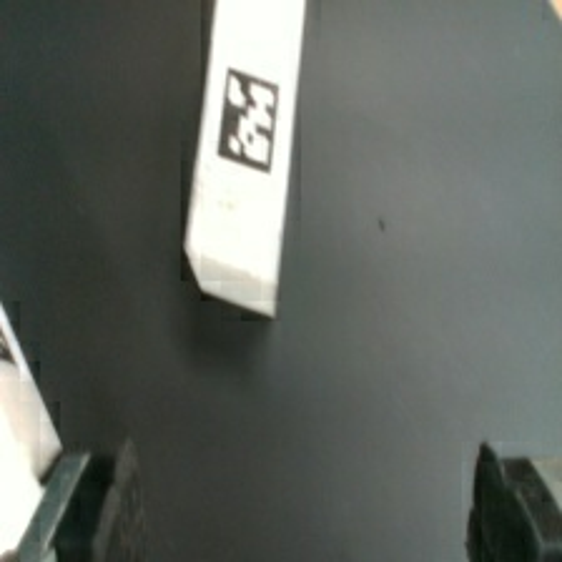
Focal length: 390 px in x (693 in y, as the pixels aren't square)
The camera sees the surface at [505, 500] at a depth of 2.9 in.
The camera sees the surface at [134, 31] at a depth of 6.9 in.
The camera sees the surface at [510, 51] at a depth of 7.2 in.
The camera sees the surface at [164, 314] at a depth of 6.2 in.
The camera sees the surface at [445, 422] at a depth of 6.2 in.
